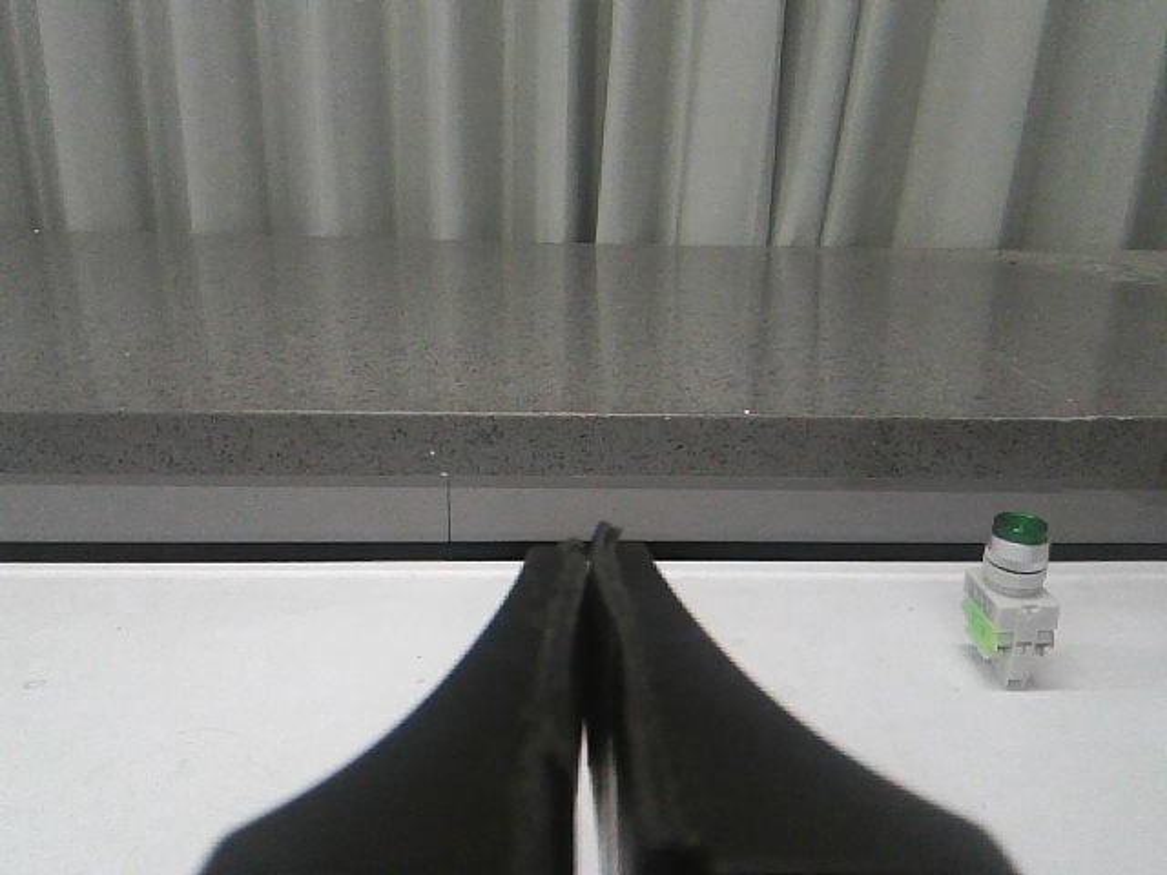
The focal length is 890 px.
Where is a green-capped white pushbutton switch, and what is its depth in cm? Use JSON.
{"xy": [1011, 611], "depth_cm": 41.6}
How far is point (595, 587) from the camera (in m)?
0.113
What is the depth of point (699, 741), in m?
0.072
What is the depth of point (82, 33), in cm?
102.7
